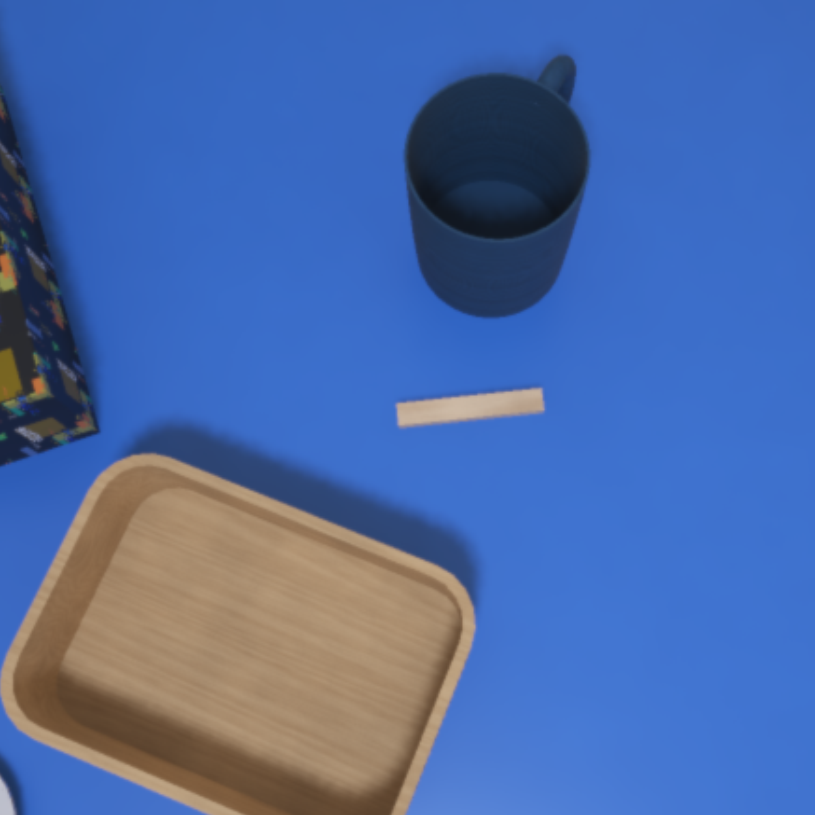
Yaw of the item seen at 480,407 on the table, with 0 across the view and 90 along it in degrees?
6°.

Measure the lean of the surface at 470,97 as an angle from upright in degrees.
0°.

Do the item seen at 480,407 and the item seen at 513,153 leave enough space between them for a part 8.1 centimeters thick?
No.

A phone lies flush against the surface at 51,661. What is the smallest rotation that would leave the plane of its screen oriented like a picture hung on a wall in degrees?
0°.

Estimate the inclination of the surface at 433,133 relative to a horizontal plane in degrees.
89°.

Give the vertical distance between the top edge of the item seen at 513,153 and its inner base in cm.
9.1 centimeters.

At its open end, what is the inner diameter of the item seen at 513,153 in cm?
7.3 centimeters.

